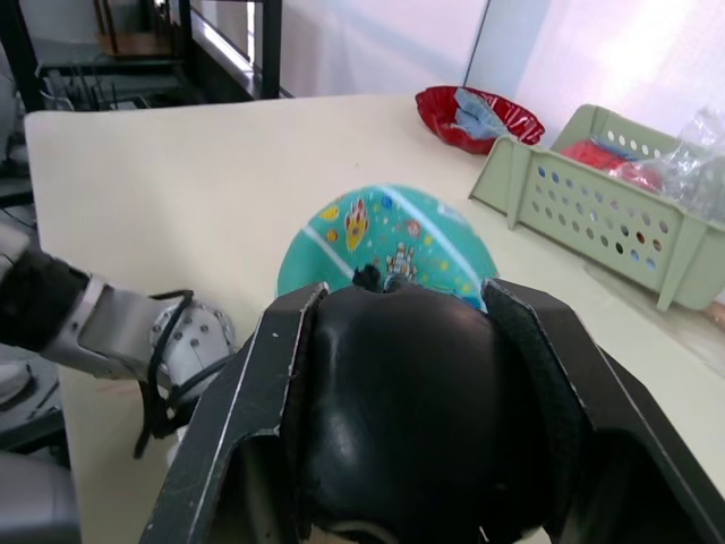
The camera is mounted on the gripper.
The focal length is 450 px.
Relative to the camera, the spot at 195,333 sits at a depth of 305 mm.
In this image, the depth of the spot at 177,397 is roughly 281 mm.
The spot at 477,414 sits 66 mm from the camera.
From the camera's viewpoint, the farther of the spot at 349,498 and the spot at 561,187 is the spot at 561,187.
